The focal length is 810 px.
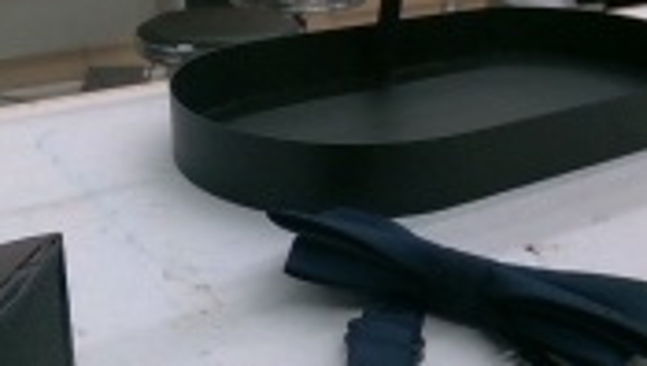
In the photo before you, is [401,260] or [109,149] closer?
[401,260]

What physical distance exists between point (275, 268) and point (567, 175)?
0.475 feet

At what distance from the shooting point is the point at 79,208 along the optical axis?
0.306 meters

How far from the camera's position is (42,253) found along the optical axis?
0.095m

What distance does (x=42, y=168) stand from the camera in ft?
1.123

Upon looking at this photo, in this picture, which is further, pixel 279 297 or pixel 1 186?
pixel 1 186

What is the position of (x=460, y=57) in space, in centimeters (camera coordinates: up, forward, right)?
(7.5, 49.2, 8.1)

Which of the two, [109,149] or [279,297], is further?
[109,149]

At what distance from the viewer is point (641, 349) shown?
201mm

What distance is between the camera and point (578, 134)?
1.114 feet

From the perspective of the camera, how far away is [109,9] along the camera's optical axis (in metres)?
1.964

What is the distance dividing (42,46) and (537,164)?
174.5 centimetres

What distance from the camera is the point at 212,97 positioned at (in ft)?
1.295

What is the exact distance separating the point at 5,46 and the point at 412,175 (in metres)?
1.728

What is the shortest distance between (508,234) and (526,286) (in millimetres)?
73

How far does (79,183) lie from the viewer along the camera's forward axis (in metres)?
0.327

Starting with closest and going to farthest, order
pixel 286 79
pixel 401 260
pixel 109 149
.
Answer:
pixel 401 260, pixel 109 149, pixel 286 79

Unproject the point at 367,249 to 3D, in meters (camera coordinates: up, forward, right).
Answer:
(-0.020, 0.236, 0.013)

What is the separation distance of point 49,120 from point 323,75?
0.144 meters

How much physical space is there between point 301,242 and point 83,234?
9.2 centimetres

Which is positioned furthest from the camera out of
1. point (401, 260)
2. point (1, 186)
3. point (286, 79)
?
point (286, 79)

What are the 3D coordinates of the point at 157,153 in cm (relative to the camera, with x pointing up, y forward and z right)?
(1.3, 35.9, -7.5)

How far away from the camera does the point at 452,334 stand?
23.2 cm
